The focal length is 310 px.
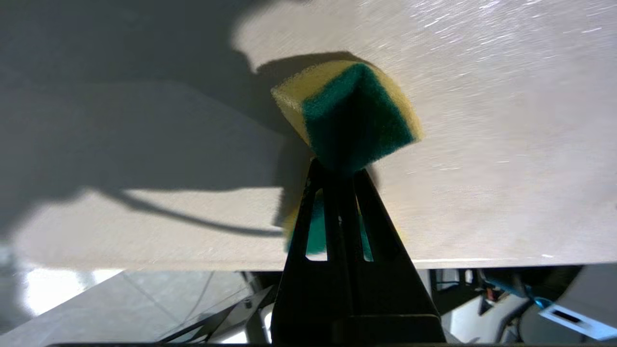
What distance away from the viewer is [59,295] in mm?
302

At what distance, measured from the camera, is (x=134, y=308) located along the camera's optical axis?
5.045 ft

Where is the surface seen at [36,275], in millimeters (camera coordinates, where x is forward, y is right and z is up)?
(284, -245, -88)

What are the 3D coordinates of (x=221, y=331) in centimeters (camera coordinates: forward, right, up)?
(40.6, -10.9, -20.0)

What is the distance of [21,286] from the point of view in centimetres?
28.2

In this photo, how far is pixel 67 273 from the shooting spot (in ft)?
0.956

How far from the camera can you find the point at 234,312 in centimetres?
44.5

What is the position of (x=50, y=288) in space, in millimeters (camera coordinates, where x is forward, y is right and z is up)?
(295, -242, -104)

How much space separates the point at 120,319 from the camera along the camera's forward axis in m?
1.535

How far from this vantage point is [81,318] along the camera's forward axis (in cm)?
146.3

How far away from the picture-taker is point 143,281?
1499mm

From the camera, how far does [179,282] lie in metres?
1.563
